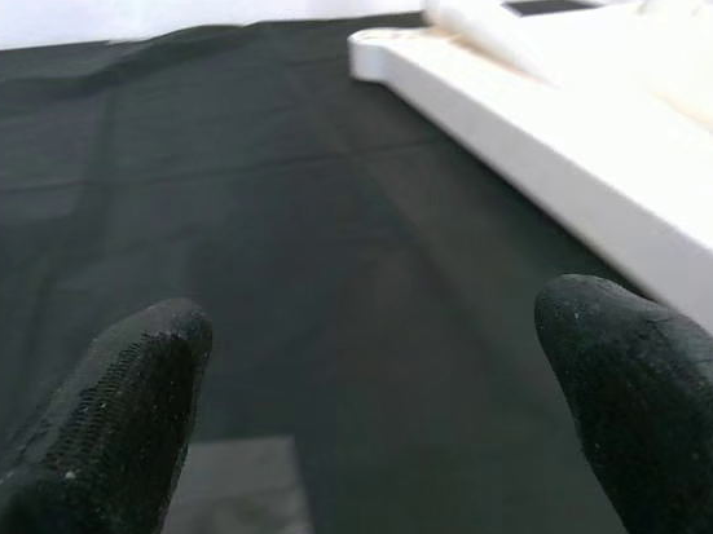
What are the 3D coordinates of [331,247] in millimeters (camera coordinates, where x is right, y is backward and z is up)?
(-15, -326, 12)

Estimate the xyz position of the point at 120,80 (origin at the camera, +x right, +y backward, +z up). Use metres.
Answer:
(-0.257, -0.563, 0.204)

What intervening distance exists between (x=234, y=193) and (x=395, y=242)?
130mm

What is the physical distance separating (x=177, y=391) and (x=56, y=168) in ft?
1.355

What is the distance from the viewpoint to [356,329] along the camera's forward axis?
0.885ft

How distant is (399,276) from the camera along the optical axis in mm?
302

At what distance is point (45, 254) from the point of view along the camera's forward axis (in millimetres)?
331

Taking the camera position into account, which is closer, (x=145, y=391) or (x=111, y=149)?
(x=145, y=391)

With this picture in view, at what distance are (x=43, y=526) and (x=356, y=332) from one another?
215 millimetres

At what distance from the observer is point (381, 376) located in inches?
9.60

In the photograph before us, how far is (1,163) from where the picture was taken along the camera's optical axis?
1.407 ft

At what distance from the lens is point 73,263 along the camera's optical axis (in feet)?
1.059

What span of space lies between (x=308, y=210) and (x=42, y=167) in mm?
238

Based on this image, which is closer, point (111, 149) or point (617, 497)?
point (617, 497)

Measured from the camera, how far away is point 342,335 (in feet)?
0.875

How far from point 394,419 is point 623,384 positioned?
15.8 centimetres

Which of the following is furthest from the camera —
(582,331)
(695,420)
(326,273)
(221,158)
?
(221,158)

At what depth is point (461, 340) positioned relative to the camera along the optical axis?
0.260 meters

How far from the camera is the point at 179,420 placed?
0.271ft

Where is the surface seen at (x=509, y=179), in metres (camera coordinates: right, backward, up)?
(0.103, -0.360, 0.060)

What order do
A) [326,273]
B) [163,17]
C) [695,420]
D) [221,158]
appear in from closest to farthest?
[695,420] → [326,273] → [221,158] → [163,17]

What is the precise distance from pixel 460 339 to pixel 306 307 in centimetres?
8.2

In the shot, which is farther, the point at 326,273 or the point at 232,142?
the point at 232,142
